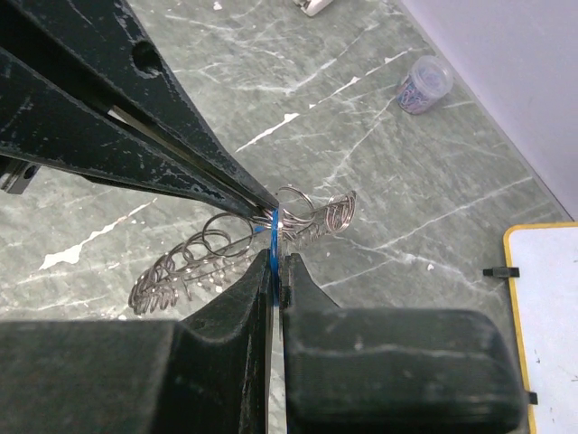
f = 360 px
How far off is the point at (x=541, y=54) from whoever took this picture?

Somewhere near 48.3 cm.

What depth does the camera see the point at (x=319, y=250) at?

41.7 cm or so.

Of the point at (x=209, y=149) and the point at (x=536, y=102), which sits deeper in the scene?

Looks like the point at (x=536, y=102).

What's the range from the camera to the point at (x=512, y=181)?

Its depth is about 53.7 cm.

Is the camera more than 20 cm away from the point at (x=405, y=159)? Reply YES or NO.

YES

